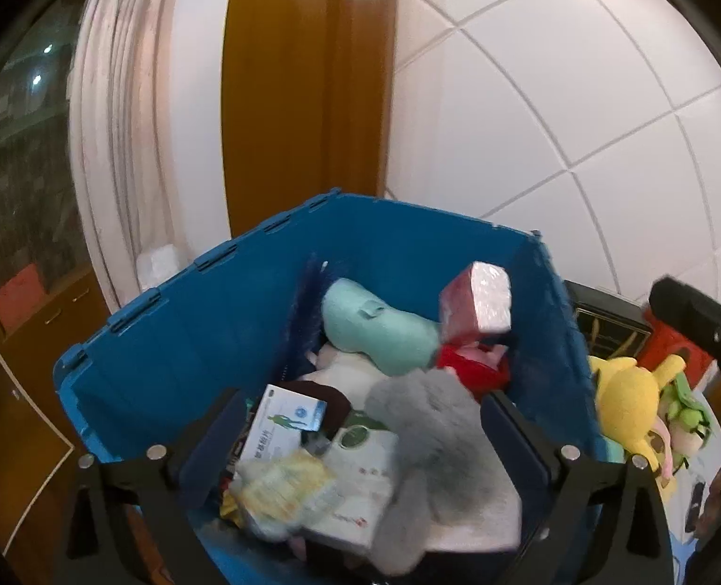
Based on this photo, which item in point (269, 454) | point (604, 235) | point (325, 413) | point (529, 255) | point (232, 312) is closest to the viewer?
point (269, 454)

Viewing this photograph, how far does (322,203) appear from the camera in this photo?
1.607 ft

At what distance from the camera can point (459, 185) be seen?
622 millimetres

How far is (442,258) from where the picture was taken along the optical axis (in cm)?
53.6

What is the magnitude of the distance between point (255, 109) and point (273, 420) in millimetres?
639

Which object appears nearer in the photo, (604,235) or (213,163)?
(604,235)

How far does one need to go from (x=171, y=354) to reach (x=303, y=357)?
20.7 centimetres

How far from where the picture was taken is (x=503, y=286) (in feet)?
0.984

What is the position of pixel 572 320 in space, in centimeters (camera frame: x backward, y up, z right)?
(-22.2, -2.4, 20.3)

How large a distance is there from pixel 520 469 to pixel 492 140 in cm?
66.4

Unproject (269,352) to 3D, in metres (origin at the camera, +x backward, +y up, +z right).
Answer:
(-0.406, -0.088, -0.135)

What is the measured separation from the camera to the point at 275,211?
2.191ft

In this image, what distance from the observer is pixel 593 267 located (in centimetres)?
56.1

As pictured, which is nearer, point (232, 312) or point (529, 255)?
point (232, 312)

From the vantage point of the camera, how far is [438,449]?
6.16 inches

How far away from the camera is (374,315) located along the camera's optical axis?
1.292ft

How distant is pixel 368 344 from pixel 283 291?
14.7cm

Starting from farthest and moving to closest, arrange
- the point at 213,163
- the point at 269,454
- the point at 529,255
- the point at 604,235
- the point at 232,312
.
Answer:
the point at 213,163 → the point at 604,235 → the point at 529,255 → the point at 232,312 → the point at 269,454

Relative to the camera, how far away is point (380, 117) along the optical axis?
0.510 meters

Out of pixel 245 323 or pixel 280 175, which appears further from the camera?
pixel 280 175

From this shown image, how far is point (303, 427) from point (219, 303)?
16.9 cm

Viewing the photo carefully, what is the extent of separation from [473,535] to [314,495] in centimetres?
12.0

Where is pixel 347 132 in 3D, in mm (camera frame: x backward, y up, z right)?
(-536, 333, -26)
